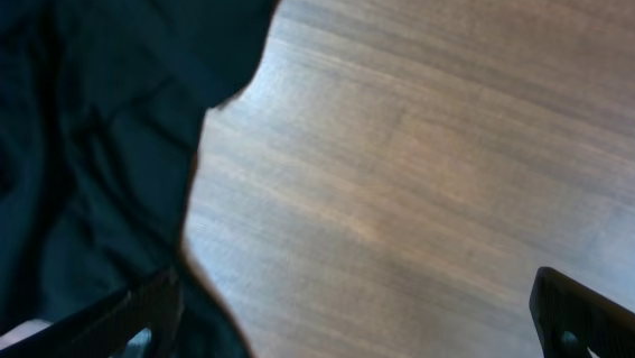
Q1. In the left-right direction, how far is the black garment at (128, 54) from the fingers? Give it in inches.
A1. left: 6.3

Q2. Robot, how far up or down in your own frame do you need to shift to line up with the black garment at (128, 54)? Give it in inches.
A2. up: 1.0

Q3. At what distance from the camera does the black garment at (128, 54) appear? Give it in inches. Digits only.
A3. 9.8

